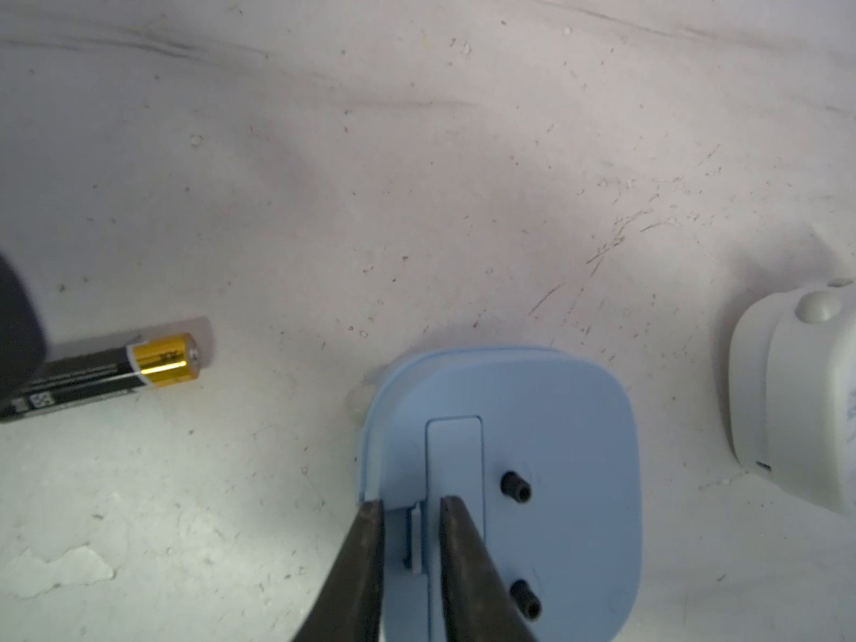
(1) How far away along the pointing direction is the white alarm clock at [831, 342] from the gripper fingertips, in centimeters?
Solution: Roughly 6.0 centimeters.
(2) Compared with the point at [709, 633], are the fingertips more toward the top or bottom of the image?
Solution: The fingertips are closer to the top edge than the point at [709, 633].
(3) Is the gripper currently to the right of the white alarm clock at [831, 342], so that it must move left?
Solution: no
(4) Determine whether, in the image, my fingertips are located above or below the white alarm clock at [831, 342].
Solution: The fingertips appear below the white alarm clock at [831, 342] in the image.
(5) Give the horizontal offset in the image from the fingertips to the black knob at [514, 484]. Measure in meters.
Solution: 0.029 meters to the right, roughly.
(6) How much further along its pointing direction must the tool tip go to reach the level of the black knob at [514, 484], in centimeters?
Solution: About 0.7 centimeters along the axis.
